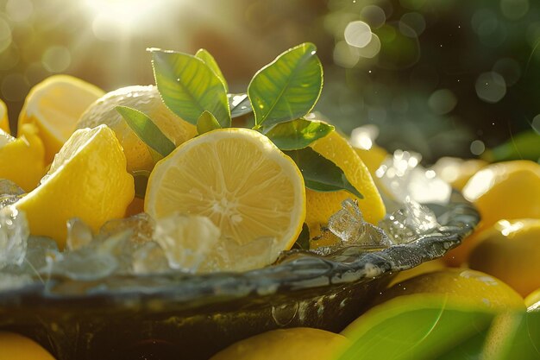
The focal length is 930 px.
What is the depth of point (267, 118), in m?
0.382
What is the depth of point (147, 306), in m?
0.296
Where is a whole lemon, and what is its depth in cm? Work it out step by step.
Position in the image: (458, 289)
Edge pixels: (384, 291), (522, 298)
Span in pixels = sqrt((522 - 384)**2 + (298 - 291)**2) = 138 px
True span ~ 5.8 cm
Depth = focal length * true span / span in pixels = 930 * 5.8 / 138 = 39.1 cm
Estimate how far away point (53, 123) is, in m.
0.451
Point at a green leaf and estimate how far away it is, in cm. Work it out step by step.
Position in the image: (286, 86)
Edge pixels: (255, 124), (316, 48)
Span in pixels = sqrt((316 - 255)**2 + (124 - 48)**2) = 97 px
True span ~ 4.0 cm
Depth = focal length * true span / span in pixels = 930 * 4.0 / 97 = 38.4 cm
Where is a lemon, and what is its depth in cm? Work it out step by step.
Position in the image: (234, 192)
Edge pixels: (158, 162), (303, 219)
Span in pixels = sqrt((303 - 158)**2 + (219 - 162)**2) = 156 px
True span ~ 6.0 cm
Depth = focal length * true span / span in pixels = 930 * 6.0 / 156 = 35.8 cm
